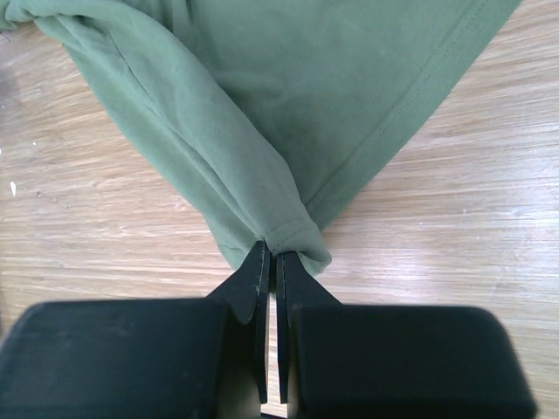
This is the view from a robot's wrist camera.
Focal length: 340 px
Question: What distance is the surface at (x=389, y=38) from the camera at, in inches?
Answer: 8.0in

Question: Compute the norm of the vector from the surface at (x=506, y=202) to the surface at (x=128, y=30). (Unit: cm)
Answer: 27.8cm

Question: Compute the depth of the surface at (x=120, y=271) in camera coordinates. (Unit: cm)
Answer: 34.1cm

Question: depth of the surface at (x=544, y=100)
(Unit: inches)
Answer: 7.1in

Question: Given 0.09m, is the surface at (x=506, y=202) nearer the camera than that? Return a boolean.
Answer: False

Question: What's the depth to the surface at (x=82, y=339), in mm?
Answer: 33mm

